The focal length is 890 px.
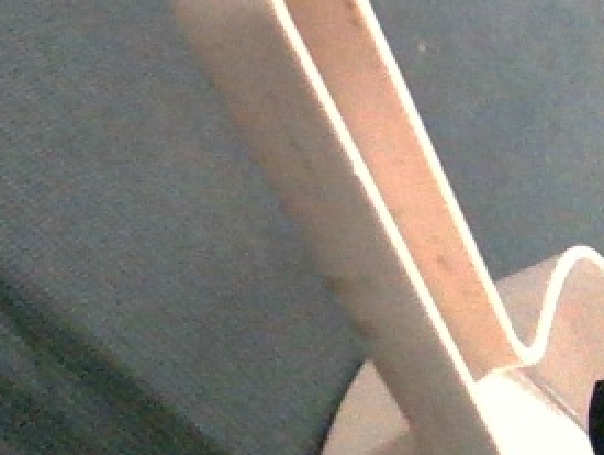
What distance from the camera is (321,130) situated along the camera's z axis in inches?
4.75

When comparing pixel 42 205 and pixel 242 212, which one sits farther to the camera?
pixel 242 212

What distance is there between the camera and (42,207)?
0.656 feet

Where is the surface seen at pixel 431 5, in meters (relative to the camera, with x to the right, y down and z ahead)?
(0.059, -0.103, 0.414)

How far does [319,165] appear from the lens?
0.412ft

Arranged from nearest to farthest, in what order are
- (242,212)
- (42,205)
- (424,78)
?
(42,205) → (242,212) → (424,78)

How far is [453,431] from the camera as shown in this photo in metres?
0.168

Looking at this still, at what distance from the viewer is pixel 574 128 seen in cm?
49.0

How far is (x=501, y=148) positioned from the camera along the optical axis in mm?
411

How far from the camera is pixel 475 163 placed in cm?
38.4

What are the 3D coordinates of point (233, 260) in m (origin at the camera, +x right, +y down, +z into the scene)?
(-0.019, 0.009, 0.245)

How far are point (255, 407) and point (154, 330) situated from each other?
3.7 cm

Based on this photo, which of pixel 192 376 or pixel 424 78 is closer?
pixel 192 376

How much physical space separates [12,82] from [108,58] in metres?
0.034

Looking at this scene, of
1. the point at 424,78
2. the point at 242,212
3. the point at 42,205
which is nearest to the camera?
the point at 42,205

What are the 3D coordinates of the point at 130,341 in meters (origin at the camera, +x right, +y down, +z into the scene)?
(-0.040, 0.027, 0.207)

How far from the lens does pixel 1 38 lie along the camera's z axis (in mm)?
206

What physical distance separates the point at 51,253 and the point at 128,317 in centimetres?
2.5

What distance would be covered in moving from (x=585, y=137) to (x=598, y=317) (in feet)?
0.809

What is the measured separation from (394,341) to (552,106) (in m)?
0.357

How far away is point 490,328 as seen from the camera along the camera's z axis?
0.178m

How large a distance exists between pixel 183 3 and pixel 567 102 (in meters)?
0.417
